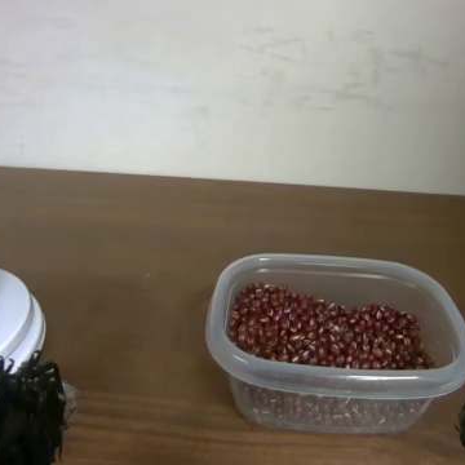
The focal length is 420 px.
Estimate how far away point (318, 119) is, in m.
0.588
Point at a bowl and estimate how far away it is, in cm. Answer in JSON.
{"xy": [318, 399], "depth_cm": 24.4}
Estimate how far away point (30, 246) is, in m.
0.444
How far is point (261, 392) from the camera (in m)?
0.246
